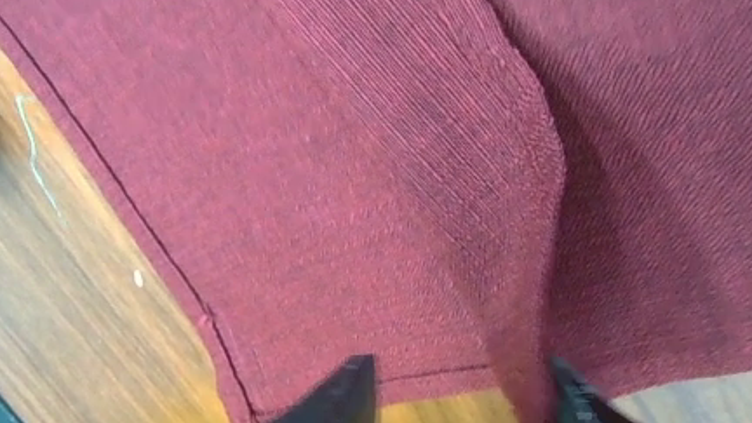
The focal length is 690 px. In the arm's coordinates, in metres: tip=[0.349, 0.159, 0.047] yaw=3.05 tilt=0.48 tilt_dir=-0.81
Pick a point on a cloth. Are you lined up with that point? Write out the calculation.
Cloth: at (648, 120)
Spot straight below the gripper: (496, 299)
Gap right in the picture ≈ 0.030 m
Gap up in the picture ≈ 0.048 m
Picture right, in the arm's axes = (cos(yaw), sin(yaw)) = (cos(3.05), sin(3.05)) = (-0.996, 0.091)
Picture up, in the arm's axes = (-sin(yaw), cos(yaw)) = (-0.091, -0.996)
Move = gap right × picture right + gap up × picture up = 0.030 × (-0.996, 0.091) + 0.048 × (-0.091, -0.996) = (-0.034, -0.045) m
New position = tip + move = (0.349, 0.159) + (-0.034, -0.045) = (0.315, 0.114) m
Distance to move = √((-0.034)² + (-0.045)²) = 0.056 m
Lined up (within 0.02 m)? 0.056 ≥ 0.02, so no
